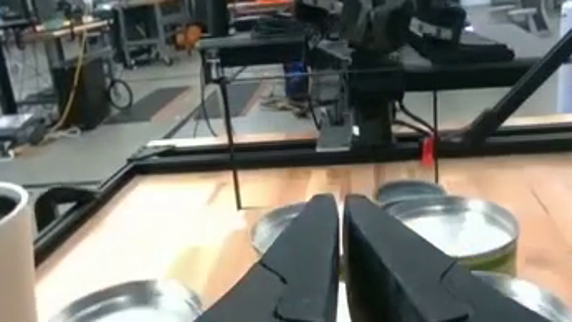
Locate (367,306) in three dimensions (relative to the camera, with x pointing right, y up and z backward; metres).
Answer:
(0.012, -0.022, -0.083)

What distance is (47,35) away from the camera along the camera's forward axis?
4.74 metres

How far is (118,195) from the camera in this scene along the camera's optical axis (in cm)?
75.5

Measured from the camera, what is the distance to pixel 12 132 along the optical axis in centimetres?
443.5

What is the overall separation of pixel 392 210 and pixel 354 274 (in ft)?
0.68

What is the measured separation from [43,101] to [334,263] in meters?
5.48

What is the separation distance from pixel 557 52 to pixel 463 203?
1.697 feet

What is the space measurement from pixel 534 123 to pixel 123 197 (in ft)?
2.08

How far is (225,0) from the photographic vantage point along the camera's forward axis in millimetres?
1232

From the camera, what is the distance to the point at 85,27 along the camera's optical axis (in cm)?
494.9

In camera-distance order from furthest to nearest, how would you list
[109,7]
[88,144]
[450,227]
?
[109,7] → [88,144] → [450,227]

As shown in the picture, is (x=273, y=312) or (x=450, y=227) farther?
(x=450, y=227)

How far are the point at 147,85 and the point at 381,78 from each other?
5395mm

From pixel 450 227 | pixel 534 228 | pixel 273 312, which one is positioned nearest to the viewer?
pixel 273 312

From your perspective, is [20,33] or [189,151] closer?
[189,151]

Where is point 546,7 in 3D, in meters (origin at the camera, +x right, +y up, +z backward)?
(2.502, 1.479, -5.012)

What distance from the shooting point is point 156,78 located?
5.95 metres

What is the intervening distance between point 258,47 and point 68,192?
0.60 m

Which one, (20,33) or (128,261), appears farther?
(20,33)

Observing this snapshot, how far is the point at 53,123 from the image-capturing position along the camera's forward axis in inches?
187.81

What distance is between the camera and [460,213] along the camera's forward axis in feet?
0.94

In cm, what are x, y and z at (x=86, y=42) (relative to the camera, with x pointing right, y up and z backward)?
(-191.2, 114.5, -507.4)

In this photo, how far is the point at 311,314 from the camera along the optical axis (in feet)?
0.20
